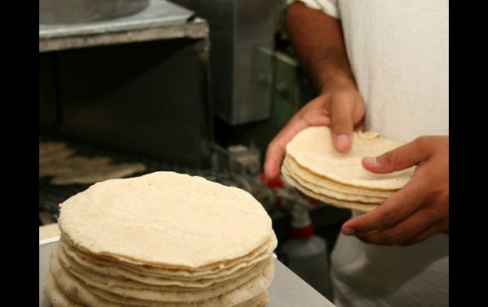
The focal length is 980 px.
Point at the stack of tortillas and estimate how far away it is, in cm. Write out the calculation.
Position in the image: (341, 169)
Opposite edges: (285, 157), (405, 183)
Span in pixels = sqrt((405 - 285)**2 + (183 - 157)**2) = 123 px
True span ~ 13.1 cm
Depth = focal length * true span / span in pixels = 980 * 13.1 / 123 = 104.4 cm
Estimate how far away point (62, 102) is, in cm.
133.4
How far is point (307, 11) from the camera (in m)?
1.24
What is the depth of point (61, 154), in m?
1.32
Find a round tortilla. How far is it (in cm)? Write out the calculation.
Position in the image: (165, 221)
Opposite edges: (61, 217), (270, 225)
Span in pixels = sqrt((270 - 61)**2 + (225 - 217)**2) = 209 px
True span ~ 15.8 cm
Depth = focal length * true span / span in pixels = 980 * 15.8 / 209 = 74.1 cm
